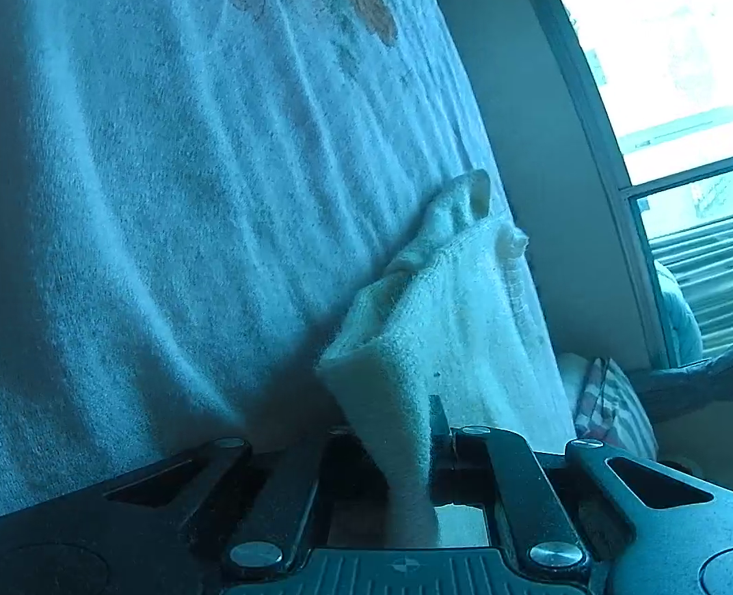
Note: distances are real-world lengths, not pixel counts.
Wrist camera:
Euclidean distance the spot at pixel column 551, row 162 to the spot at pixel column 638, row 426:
1.0 m
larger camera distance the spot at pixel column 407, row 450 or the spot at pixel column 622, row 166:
the spot at pixel column 622, row 166
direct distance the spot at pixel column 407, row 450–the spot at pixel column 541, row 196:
1.9 m
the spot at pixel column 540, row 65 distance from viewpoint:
1.7 m
